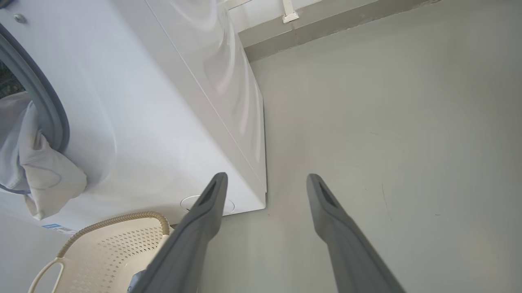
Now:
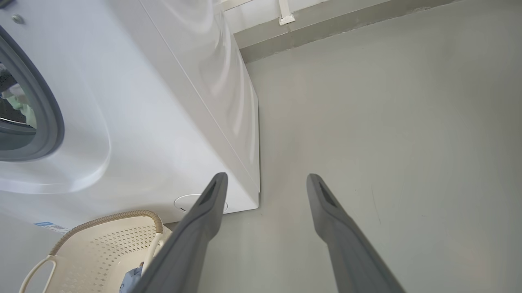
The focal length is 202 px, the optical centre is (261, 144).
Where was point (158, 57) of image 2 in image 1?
[162, 54]
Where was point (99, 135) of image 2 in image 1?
[105, 136]
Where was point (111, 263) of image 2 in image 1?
[118, 264]
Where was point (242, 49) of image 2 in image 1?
[246, 48]
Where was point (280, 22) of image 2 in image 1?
[284, 20]
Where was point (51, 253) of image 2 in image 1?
[59, 255]
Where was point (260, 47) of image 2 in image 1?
[264, 46]
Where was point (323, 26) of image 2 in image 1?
[328, 22]
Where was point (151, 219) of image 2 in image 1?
[158, 220]
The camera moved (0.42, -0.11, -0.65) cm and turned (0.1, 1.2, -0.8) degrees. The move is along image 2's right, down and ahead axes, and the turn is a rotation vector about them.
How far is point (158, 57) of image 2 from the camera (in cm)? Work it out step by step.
In image 1: (162, 54)
Lens distortion: small
Without the rotation = (162, 54) rotated by (-0.1, -1.2, 0.8) degrees = (158, 52)
Parallax in y = 52 − 57 = -5 px, too small to triangulate
Estimated depth ≈ 18.3 cm
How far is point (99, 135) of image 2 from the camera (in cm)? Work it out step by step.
In image 1: (105, 136)
Lens distortion: small
Without the rotation = (105, 136) rotated by (-0.1, -1.2, 0.8) degrees = (98, 134)
Parallax in x = 98 − 99 = -1 px, too small to triangulate
Estimated depth ≈ 23.9 cm
